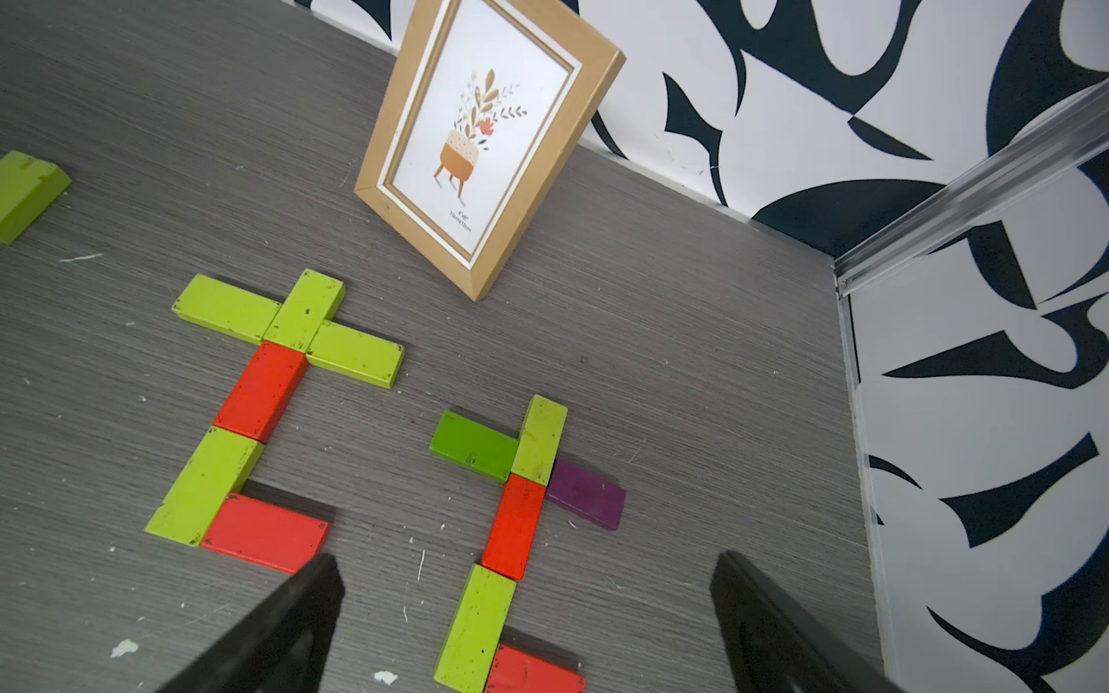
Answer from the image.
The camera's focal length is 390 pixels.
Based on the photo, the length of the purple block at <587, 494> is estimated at 5.8 cm.
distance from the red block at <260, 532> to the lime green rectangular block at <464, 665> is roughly 14.0 cm
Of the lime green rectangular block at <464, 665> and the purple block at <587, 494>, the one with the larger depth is the purple block.
